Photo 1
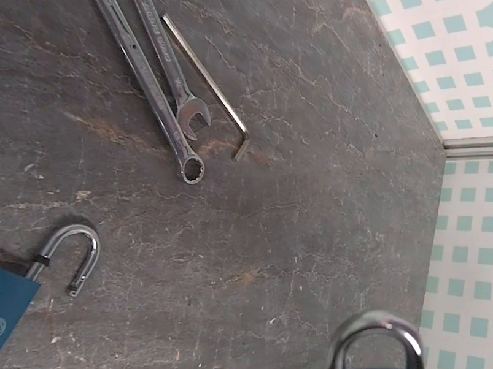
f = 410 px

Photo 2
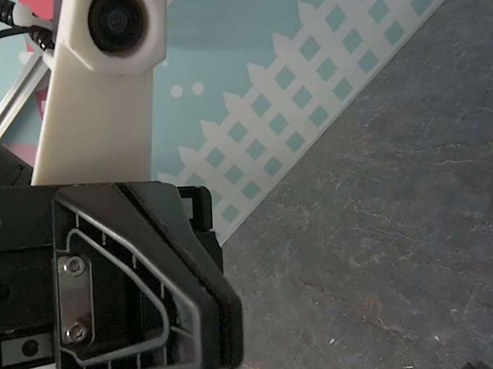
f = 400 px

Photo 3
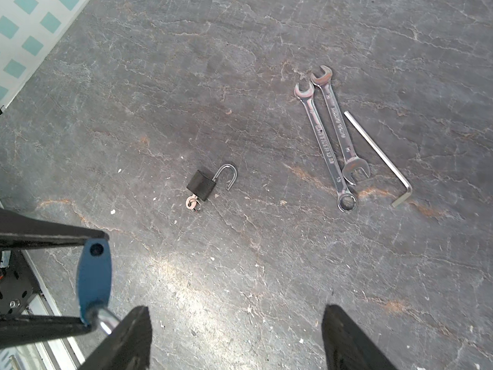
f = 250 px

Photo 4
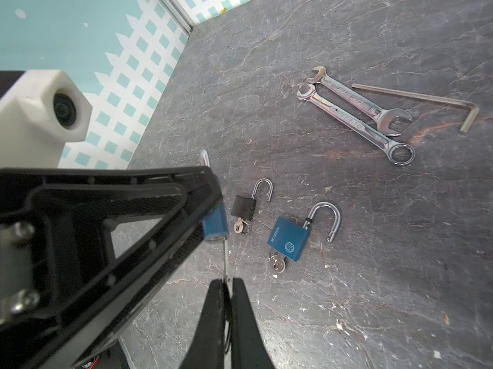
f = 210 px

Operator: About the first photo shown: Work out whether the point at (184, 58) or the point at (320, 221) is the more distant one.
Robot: The point at (320, 221)
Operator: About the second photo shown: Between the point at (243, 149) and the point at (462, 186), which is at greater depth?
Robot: The point at (243, 149)
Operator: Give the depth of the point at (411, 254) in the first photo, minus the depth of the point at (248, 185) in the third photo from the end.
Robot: -5.9 in
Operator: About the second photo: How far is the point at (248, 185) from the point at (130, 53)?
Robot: 25.5 in
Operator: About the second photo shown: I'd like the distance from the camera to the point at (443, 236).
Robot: 17.2 in
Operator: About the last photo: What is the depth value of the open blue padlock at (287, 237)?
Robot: 9.4 in
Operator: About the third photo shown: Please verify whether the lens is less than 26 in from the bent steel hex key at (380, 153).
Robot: Yep
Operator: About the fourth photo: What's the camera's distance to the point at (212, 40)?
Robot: 20.4 in
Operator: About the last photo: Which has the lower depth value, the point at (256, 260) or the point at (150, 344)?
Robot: The point at (256, 260)
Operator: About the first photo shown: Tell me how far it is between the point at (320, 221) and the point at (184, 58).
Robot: 8.6 in
